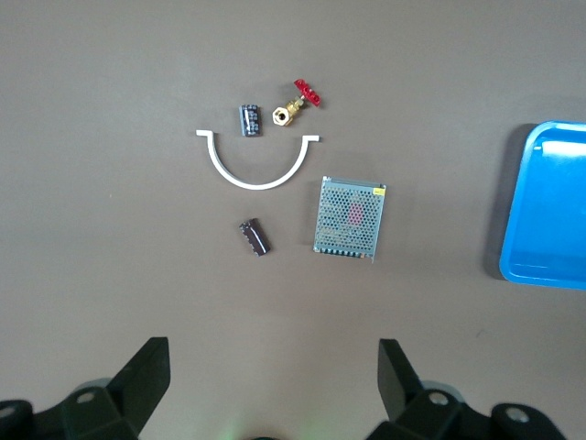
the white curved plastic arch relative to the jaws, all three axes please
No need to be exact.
That's 4 centimeters to the right, 16 centimeters up and 41 centimeters forward.
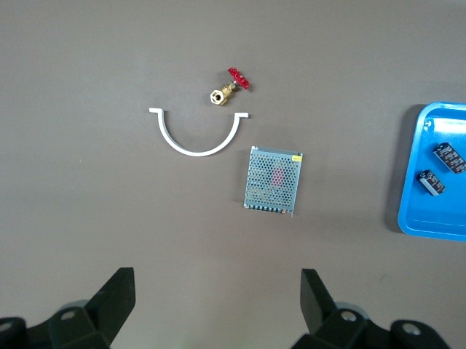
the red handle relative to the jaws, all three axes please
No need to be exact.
That's 2 centimeters to the right, 21 centimeters up and 38 centimeters forward.
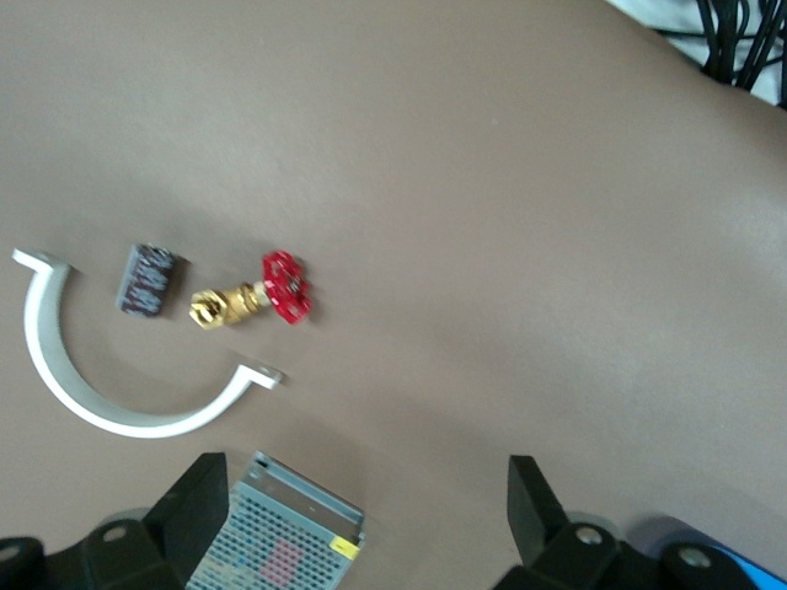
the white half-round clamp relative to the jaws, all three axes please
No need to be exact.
That's 24 centimeters to the left, 0 centimeters up and 18 centimeters forward.
